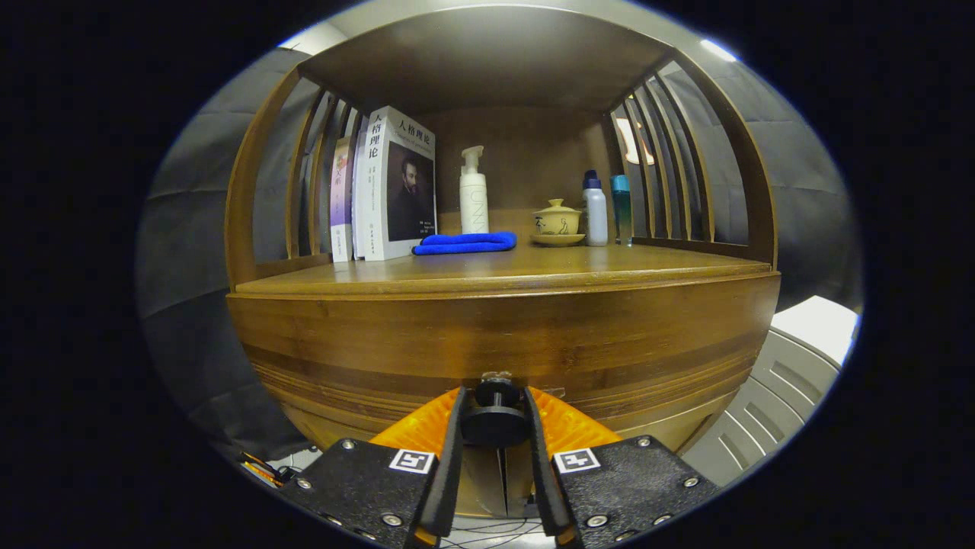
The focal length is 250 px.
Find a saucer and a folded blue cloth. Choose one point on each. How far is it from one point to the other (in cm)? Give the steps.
Saucer: at (559, 241), depth ≈ 35.7 cm
Folded blue cloth: at (465, 243), depth ≈ 33.4 cm
Offset in the image plane ≈ 13.7 cm
Depth offset = 35.7 - 33.4 = 2.3 cm
Total distance = √(offset in the image plane² + depth offset²) = √(13.7² + 2.3²) = 13.9 cm
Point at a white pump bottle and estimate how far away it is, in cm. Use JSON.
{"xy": [473, 191], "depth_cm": 36.5}
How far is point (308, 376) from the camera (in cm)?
14.7
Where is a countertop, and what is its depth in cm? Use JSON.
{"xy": [503, 276], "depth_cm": 13.3}
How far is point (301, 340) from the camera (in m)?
0.141
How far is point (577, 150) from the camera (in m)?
0.435
